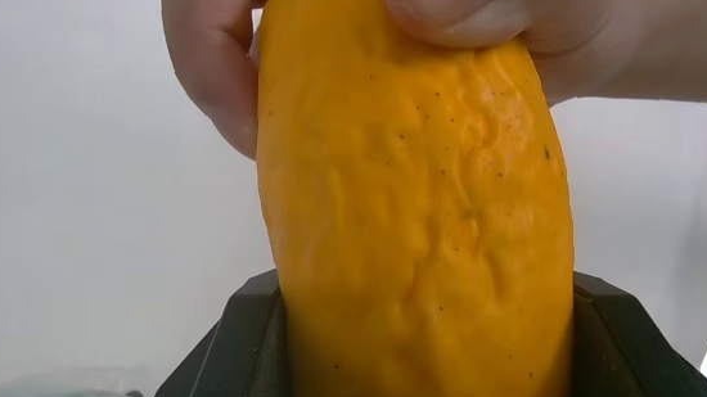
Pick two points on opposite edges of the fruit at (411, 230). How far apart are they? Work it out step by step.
True size ~ 4.6 cm
Endpoints: (271, 247), (570, 211)
Size in pixels = sqrt((570 - 271)**2 + (247 - 211)**2) = 301 px
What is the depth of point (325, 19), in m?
0.074
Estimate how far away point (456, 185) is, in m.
0.068
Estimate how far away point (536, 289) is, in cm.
7.1
